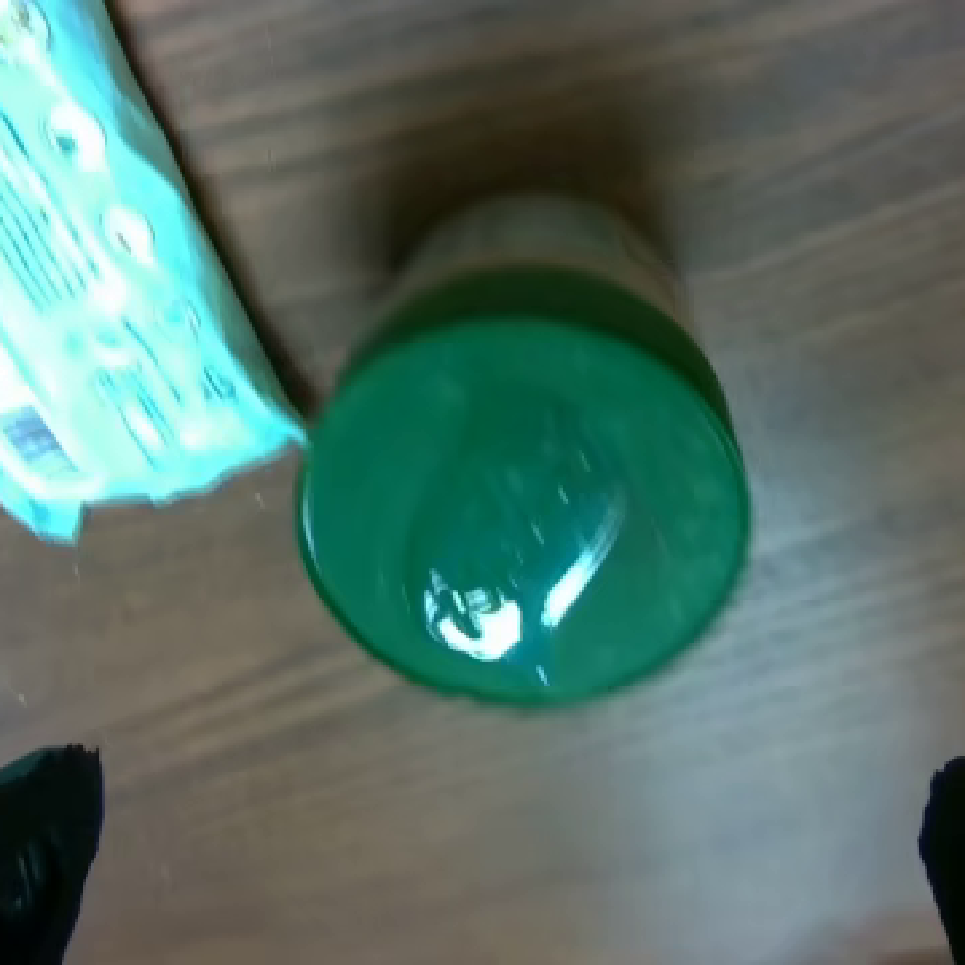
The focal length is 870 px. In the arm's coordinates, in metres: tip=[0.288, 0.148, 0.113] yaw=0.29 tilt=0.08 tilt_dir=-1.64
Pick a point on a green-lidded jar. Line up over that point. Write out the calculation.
Green-lidded jar: pixel (526, 491)
Where the gripper would land: (522, 591)
Error right in the picture ≈ 0.000 m
Error up in the picture ≈ 0.016 m
Picture right, in the arm's axes = (cos(yaw), sin(yaw)) = (cos(0.29), sin(0.29)) = (0.958, 0.286)
Picture up, in the arm's axes = (-sin(yaw), cos(yaw)) = (-0.286, 0.958)
Move = error right × picture right + error up × picture up = 0.000 × (0.958, 0.286) + 0.016 × (-0.286, 0.958) = (-0.005, 0.015) m
Target = tip + move = (0.288, 0.148) + (-0.005, 0.015) = (0.283, 0.163) m
Distance to move = √((-0.005)² + 0.015²) = 0.016 m
Already lined up (within 0.02 m)? 0.016 < 0.02, so yes
